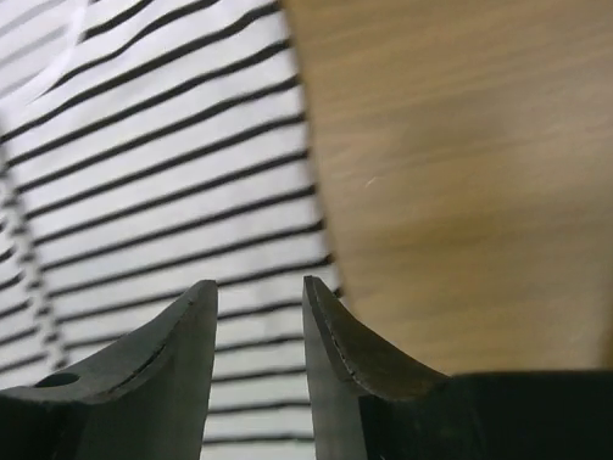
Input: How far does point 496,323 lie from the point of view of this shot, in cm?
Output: 22.2 cm.
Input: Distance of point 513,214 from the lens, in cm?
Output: 21.4 cm.
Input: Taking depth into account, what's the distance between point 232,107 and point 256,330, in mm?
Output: 121 mm.
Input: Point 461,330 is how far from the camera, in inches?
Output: 9.0 in.
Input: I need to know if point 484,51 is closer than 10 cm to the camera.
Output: No.
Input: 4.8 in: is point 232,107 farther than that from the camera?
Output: Yes.
